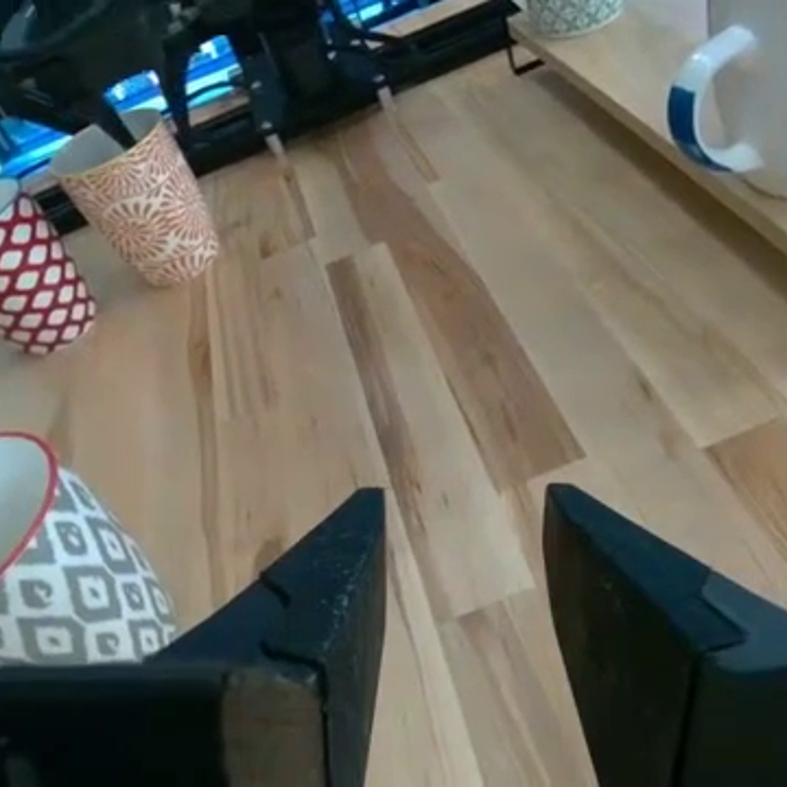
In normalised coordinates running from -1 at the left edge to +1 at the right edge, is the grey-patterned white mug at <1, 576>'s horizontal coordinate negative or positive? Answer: negative
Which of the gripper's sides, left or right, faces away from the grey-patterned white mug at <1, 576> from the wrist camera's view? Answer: right
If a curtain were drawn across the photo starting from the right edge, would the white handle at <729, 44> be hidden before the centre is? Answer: yes
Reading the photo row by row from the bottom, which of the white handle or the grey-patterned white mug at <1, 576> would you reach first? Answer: the grey-patterned white mug
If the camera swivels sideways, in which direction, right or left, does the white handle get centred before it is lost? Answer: right
